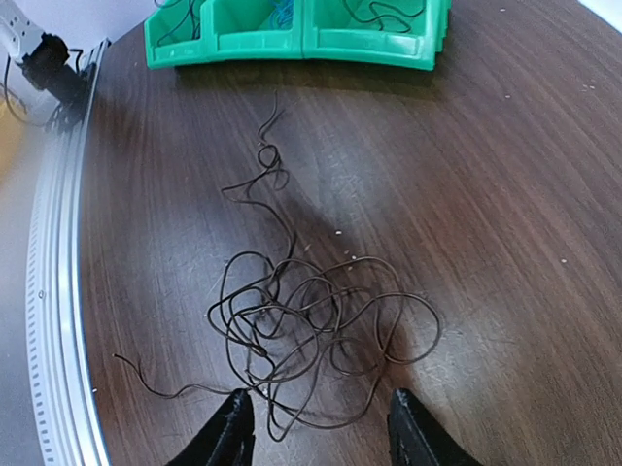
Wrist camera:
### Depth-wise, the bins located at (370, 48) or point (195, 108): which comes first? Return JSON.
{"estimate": "bins located at (370, 48)"}

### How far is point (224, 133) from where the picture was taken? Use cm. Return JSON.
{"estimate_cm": 30.7}

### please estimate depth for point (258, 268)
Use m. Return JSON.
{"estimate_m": 0.241}

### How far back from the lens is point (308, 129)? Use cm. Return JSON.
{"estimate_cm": 27.8}

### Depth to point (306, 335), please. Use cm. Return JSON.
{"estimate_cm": 21.2}

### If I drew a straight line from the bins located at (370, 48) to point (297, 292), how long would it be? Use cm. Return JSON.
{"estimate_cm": 20.9}

